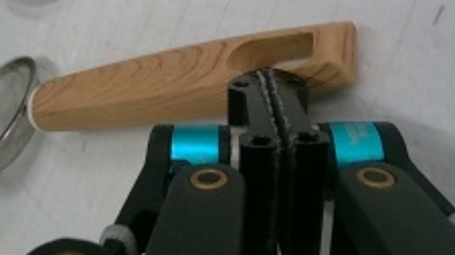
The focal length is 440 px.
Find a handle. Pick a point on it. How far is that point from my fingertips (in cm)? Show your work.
Where the fingertips would meet: at (253, 116), depth ≈ 11.2 cm
Handle: at (162, 86), depth ≈ 11.3 cm
Ahead = object depth - fingertip depth = 11.3 - 11.2 = 0.1 cm
Right of the fingertips ≈ -2.3 cm
Down from the fingertips ≈ -0.8 cm
Total distance = √(ahead² + right² + down²) = √(0.1² + (-2.3)² + (-0.8)²) = 2.4 cm
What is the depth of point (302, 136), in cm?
7.4
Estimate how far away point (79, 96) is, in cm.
14.6
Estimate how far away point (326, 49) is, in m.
0.102
